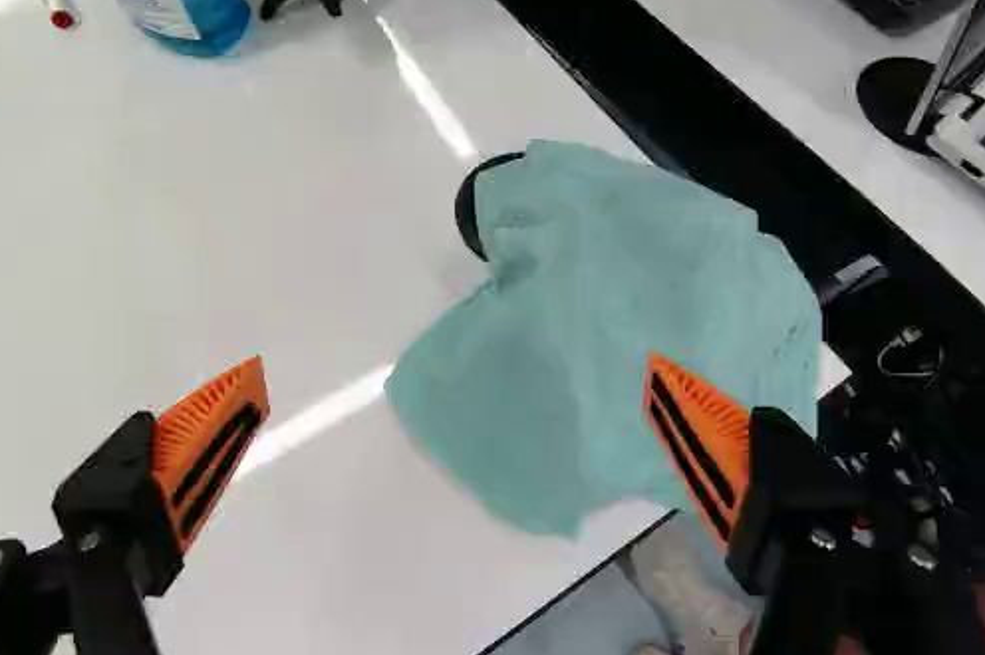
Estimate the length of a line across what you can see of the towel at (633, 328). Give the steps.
Real span ≈ 20.7 cm
Edges: (544, 533), (696, 186)
Span in the image = √((696 - 544)² + (533 - 186)²) = 379 px
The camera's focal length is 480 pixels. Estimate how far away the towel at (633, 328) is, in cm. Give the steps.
Distance = focal length · real span / span in the image = 480 · 20.7 / 379 = 26.2 cm
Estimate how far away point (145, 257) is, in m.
0.31
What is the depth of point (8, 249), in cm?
31.7
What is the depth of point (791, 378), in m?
0.25
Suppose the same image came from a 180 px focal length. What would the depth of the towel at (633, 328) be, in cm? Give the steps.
Distance = focal length · real span / span in the image = 180 · 20.7 / 379 = 9.8 cm
